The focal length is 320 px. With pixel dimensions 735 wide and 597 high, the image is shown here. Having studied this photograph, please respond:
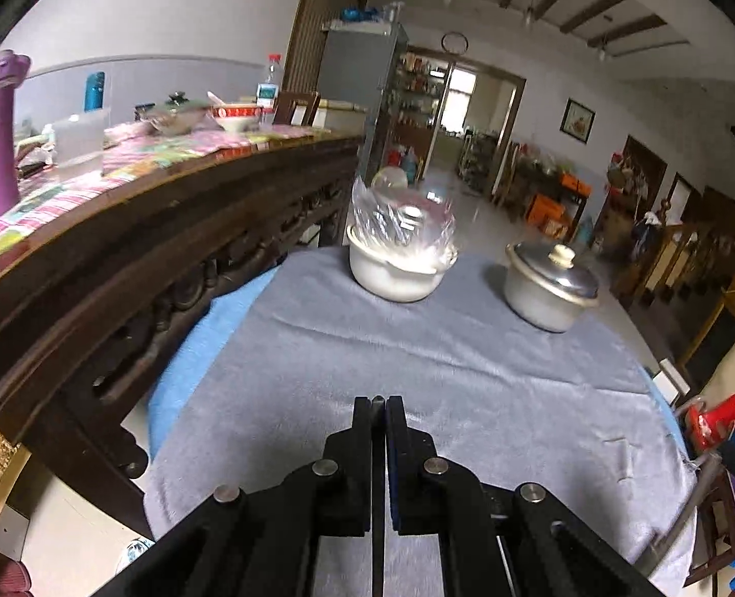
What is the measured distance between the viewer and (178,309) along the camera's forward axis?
341 mm

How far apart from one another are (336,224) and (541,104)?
4414 mm

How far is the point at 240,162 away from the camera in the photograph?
1.144 feet

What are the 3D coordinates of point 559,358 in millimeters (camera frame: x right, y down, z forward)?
(331, 98, 462)

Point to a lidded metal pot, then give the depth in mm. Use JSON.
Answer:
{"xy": [552, 286], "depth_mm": 469}

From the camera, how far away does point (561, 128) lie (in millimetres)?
3450

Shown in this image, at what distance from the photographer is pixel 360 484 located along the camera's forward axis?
0.244ft

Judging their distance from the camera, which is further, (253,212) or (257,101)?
(257,101)

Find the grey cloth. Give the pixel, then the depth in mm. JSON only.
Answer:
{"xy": [425, 373], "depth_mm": 383}

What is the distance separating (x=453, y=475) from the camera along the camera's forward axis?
0.072 meters

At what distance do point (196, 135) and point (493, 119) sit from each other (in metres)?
4.687

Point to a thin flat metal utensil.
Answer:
[377,536]

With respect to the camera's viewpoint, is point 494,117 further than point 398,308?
Yes

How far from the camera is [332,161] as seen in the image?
0.696m

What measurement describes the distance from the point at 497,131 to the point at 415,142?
1285mm

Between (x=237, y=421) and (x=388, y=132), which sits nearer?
(x=237, y=421)

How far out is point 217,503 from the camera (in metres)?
0.059

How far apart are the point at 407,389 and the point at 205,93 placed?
180.6 centimetres

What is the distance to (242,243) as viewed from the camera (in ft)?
1.445

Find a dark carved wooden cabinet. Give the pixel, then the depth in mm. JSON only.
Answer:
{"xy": [144, 240], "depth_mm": 240}

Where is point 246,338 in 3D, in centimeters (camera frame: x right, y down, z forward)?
(-15.2, 4.8, 37.0)
